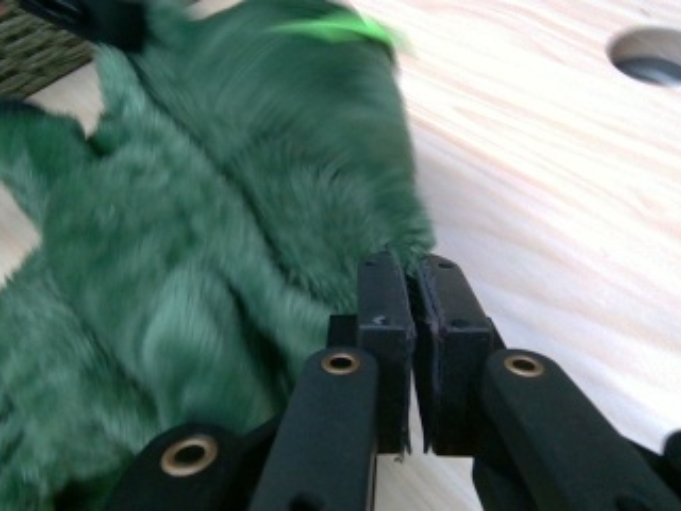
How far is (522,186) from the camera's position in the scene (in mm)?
204

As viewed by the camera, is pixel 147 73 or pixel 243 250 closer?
pixel 243 250

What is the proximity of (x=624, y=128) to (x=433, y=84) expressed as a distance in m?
0.098

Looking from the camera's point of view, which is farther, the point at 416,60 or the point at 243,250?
the point at 416,60

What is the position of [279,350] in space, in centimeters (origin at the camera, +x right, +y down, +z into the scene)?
(-1.6, 2.5, 12.2)

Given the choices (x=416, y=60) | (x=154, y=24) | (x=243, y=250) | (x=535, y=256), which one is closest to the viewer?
(x=243, y=250)

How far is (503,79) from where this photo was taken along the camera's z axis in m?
0.243

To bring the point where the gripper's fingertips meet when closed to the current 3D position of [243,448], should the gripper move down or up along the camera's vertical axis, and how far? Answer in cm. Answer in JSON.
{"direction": "down", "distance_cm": 1.7}

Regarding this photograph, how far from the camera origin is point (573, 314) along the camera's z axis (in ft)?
0.554

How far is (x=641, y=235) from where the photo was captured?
0.594ft

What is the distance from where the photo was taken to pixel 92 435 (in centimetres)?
13.6

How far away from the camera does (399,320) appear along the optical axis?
0.073m

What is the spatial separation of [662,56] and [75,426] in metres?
0.319

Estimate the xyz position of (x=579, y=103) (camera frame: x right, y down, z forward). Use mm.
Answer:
(120, -76, 225)

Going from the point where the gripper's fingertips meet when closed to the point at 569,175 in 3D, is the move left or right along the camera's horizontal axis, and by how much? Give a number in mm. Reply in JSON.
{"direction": "right", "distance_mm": 89}

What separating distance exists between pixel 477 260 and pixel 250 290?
0.103 m

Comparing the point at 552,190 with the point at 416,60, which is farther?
the point at 416,60

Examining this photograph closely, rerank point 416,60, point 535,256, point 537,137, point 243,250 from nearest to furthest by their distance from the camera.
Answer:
point 243,250
point 535,256
point 537,137
point 416,60

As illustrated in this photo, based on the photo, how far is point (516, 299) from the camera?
17.6 cm

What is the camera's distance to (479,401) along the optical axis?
0.071 metres

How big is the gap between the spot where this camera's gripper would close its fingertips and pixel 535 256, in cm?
9.8

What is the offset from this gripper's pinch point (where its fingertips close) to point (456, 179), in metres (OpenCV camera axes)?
(0.040, -0.041, 0.100)

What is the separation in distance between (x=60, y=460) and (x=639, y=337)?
19.3 cm

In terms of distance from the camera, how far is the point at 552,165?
207 millimetres

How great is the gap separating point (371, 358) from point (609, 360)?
129 millimetres

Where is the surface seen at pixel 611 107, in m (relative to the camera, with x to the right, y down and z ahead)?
(0.133, -0.073, 0.220)

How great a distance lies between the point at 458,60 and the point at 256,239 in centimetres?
19.1
